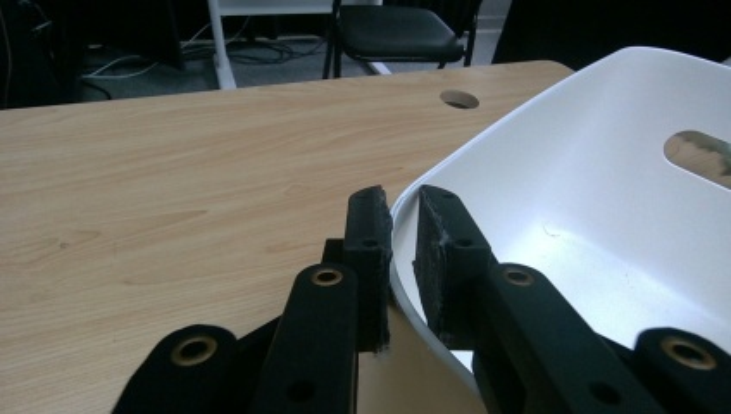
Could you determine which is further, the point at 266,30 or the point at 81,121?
the point at 266,30

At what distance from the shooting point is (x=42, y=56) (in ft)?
3.86

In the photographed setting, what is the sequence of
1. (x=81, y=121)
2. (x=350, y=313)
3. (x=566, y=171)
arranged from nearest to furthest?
(x=350, y=313)
(x=566, y=171)
(x=81, y=121)

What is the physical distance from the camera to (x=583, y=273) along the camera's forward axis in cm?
25.9

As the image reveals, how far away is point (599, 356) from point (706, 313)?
271mm

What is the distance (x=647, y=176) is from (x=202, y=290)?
30.6cm

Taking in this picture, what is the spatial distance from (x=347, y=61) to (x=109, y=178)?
5.597ft

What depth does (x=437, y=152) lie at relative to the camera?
0.38 metres

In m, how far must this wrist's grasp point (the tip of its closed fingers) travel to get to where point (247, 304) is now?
0.16

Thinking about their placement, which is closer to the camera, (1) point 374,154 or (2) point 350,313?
(2) point 350,313

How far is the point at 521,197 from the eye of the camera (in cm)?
24.5

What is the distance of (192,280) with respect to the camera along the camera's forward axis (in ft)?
0.80

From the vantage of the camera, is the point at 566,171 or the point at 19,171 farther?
the point at 19,171

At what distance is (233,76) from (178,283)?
1.73 metres

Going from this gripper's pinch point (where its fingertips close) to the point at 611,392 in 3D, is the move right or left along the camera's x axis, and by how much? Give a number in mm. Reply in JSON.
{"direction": "right", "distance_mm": 21}

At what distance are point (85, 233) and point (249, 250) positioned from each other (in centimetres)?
11.7

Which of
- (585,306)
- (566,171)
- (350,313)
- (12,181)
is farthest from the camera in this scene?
(12,181)

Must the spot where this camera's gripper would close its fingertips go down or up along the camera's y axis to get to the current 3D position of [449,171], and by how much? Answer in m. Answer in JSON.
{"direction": "up", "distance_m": 0.024}

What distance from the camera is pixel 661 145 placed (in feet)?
0.80

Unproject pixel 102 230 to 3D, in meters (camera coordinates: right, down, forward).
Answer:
(-0.189, 0.016, 0.267)

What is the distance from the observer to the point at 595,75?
229 millimetres

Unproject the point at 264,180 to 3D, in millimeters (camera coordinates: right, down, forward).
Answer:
(-87, -24, 324)

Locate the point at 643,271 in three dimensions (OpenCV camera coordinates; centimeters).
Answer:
(19.5, 4.5, 26.0)

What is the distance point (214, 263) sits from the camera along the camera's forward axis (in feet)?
0.84

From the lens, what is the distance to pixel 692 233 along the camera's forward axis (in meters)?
0.24

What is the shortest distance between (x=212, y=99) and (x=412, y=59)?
2.663ft

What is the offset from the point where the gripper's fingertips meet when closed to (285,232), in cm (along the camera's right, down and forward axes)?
(-7.0, 1.1, 17.0)
